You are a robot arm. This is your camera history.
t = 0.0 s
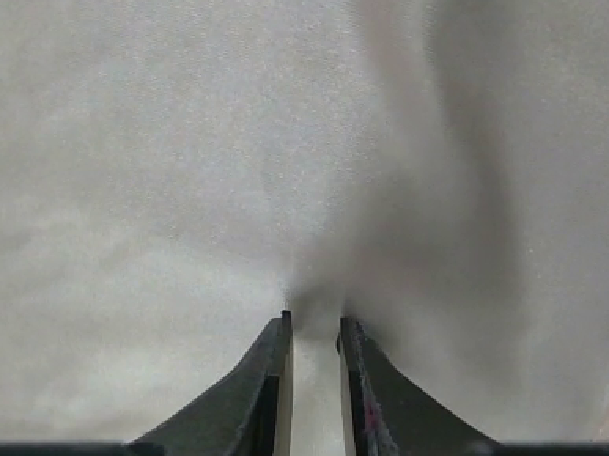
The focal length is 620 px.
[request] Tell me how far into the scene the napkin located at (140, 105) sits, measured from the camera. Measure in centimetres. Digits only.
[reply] 15
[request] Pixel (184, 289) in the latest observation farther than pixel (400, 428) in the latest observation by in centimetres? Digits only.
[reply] 8
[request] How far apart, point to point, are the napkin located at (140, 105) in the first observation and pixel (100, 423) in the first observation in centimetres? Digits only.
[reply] 10
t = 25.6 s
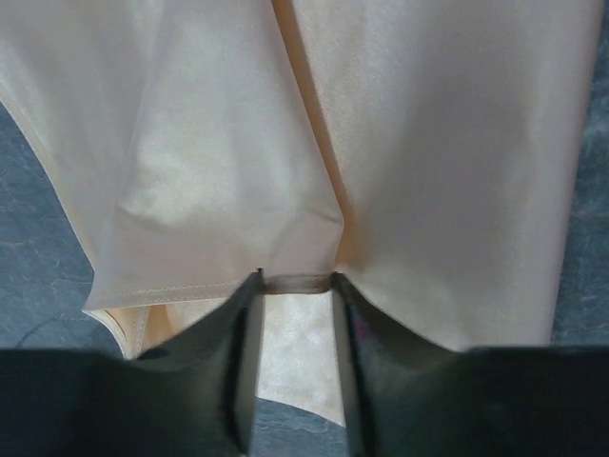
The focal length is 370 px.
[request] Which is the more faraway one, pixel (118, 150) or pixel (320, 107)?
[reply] pixel (118, 150)
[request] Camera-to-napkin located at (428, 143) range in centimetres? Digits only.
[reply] 12
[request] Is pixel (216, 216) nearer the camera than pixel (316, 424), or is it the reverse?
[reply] pixel (216, 216)
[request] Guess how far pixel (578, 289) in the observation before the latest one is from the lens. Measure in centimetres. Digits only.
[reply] 14
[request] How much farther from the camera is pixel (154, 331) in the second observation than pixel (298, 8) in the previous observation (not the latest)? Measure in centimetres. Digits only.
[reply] 10
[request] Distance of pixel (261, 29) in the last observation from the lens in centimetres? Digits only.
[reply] 13
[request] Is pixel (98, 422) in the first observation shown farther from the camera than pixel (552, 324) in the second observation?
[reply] yes
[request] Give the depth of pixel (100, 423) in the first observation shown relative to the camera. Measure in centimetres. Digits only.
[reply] 18
